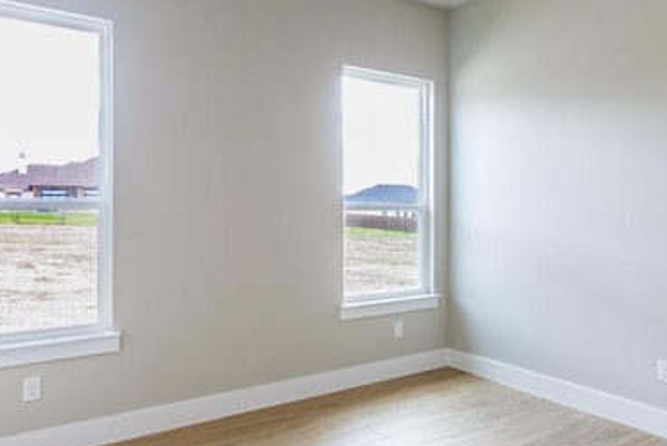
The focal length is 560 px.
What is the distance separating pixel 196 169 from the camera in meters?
3.47

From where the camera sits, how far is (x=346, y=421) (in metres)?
3.41

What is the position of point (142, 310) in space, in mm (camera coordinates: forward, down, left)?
(3343, 485, 1048)

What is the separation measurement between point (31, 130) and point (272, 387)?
80.0 inches

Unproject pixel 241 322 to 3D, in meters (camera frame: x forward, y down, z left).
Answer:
(3.64, 0.62, 0.55)

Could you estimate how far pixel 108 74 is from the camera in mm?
3247

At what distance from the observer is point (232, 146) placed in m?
3.58

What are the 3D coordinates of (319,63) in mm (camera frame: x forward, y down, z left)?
(3874, -1091, 85)

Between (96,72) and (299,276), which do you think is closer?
(96,72)

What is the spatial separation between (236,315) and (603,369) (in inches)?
90.0

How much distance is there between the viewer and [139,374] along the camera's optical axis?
3.34 metres

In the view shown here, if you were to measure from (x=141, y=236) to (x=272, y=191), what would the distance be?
0.84 meters

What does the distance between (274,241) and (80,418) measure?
142 centimetres

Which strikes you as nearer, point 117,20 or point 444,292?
point 117,20

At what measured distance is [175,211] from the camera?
3410 mm

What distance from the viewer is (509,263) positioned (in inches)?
156

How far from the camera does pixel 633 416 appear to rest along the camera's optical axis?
3113 millimetres

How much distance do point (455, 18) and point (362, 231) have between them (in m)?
1.86

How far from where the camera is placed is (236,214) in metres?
3.61

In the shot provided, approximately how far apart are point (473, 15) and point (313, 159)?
5.59ft

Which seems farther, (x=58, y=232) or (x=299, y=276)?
(x=299, y=276)
